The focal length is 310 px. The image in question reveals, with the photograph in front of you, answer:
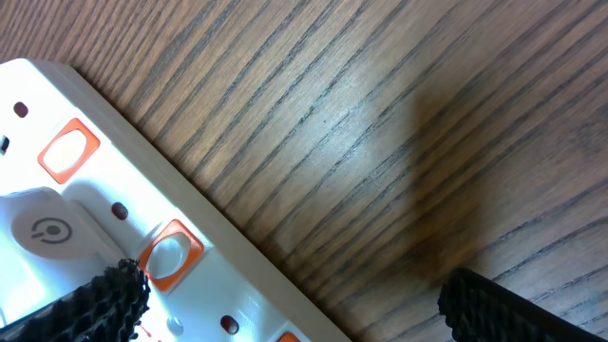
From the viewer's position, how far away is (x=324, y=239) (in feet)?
0.374

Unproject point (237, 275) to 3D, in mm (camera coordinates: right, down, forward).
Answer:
(-22, 35, 103)

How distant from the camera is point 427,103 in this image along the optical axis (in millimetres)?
98

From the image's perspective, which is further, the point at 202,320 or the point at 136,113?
the point at 136,113

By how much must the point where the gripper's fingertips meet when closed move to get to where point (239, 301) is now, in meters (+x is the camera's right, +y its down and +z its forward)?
(-0.020, 0.009, 0.008)

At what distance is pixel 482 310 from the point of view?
0.262 feet

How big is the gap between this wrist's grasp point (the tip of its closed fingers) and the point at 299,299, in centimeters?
2.2

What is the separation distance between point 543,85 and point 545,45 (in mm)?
11

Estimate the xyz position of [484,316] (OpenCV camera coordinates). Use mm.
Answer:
(47, 38, 79)

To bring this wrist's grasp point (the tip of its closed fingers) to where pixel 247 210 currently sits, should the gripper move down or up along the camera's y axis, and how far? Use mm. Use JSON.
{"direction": "up", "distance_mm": 19}

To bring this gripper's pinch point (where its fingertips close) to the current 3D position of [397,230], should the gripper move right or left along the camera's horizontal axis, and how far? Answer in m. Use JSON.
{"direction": "right", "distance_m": 0.033}

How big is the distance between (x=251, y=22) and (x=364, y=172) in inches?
2.61

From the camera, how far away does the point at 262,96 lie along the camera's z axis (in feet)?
0.368

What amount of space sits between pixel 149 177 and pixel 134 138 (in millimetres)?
22

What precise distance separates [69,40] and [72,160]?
59mm

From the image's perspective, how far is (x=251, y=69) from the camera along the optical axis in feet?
0.367

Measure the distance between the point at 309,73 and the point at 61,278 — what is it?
9.5 cm

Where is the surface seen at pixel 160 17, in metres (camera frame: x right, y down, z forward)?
(-0.055, -0.059, 0.119)

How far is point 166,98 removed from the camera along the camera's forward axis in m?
0.123

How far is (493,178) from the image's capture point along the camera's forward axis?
0.096 metres

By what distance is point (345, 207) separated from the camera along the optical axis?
0.110 m

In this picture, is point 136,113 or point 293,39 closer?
point 293,39

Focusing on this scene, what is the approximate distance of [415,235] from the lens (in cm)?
10.5

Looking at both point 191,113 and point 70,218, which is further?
point 191,113
